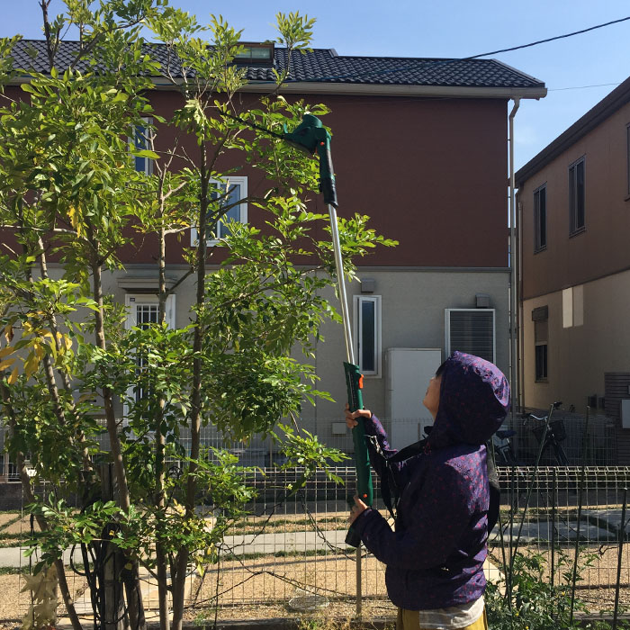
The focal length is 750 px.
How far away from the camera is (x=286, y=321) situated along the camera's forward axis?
3.49m

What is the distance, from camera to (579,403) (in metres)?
15.8

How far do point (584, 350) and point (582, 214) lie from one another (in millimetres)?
2886

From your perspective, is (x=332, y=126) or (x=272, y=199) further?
(x=332, y=126)

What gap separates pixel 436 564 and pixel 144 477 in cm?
144

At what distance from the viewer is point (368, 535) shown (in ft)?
8.35

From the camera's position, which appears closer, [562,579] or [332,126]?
[562,579]

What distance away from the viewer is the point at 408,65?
14.1 metres

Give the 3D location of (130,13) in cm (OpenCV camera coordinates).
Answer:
(-84, -138, 342)

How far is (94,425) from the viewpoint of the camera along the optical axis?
10.9 ft

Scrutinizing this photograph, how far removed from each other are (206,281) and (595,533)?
5.78 metres

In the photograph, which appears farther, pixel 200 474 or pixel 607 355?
pixel 607 355

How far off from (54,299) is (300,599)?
3.48 metres

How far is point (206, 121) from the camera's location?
314 centimetres

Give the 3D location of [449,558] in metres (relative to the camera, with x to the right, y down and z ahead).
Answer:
(0.44, 0.80, 2.46)

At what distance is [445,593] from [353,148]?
11.1 m

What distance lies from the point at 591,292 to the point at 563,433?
4.75 metres

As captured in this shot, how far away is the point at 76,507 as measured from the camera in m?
3.39

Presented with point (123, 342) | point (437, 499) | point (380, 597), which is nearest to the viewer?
point (437, 499)

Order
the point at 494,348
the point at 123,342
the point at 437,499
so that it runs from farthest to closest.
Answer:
the point at 494,348
the point at 123,342
the point at 437,499

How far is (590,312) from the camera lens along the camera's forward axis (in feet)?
50.4

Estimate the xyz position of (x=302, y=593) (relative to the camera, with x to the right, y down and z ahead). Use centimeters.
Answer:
(-9, 205, 551)

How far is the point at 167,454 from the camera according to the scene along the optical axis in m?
3.38
